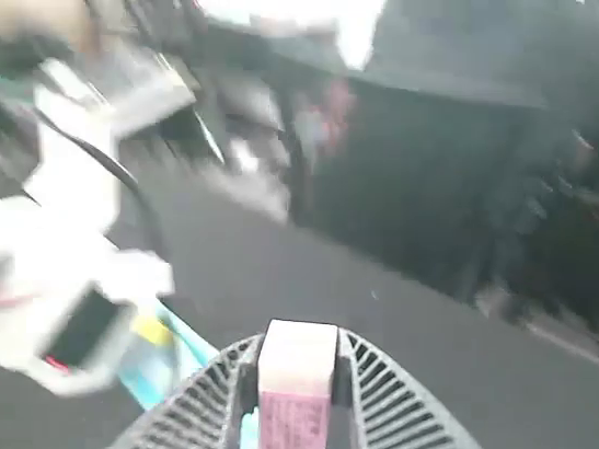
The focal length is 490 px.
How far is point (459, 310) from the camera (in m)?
0.54
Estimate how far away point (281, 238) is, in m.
0.62
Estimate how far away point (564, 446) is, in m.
0.41
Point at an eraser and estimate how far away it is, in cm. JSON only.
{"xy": [295, 417], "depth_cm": 12.5}
